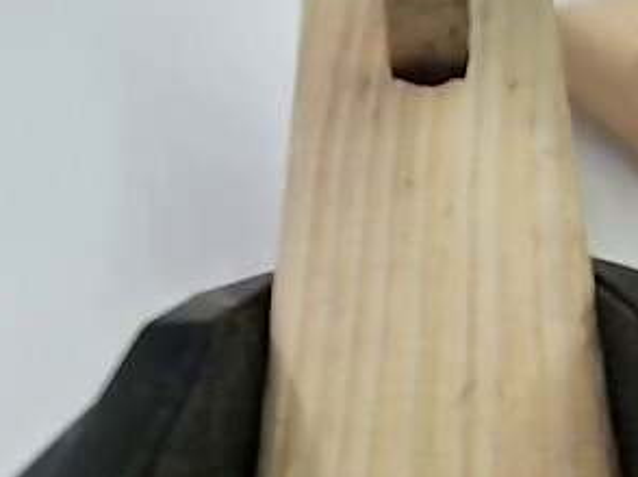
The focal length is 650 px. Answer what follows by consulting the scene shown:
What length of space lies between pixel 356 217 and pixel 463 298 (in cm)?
1.8

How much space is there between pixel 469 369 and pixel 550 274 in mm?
16

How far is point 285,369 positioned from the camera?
3.14 inches

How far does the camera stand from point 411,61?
0.304 ft

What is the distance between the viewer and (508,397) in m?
0.073

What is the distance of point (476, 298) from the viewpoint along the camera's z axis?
0.261 feet

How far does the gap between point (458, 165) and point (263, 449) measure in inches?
1.75

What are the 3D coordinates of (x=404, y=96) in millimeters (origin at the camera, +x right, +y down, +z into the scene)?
(12, -20, 94)

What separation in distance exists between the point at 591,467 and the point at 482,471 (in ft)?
0.039

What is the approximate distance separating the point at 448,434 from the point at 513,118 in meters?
0.045

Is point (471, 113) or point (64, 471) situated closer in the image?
point (64, 471)

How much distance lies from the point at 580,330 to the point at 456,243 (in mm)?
19

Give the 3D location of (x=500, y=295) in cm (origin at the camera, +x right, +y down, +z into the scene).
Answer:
(2.3, 0.7, 7.9)

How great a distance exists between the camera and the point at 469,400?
0.074 meters

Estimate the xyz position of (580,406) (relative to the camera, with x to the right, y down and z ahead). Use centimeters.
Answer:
(3.0, 1.9, 7.1)

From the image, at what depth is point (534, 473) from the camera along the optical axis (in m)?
0.069

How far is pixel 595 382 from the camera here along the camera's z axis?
7.3 cm

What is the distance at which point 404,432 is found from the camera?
0.074 m

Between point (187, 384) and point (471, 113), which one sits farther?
point (471, 113)

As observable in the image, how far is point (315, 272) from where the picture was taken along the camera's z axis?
85 mm
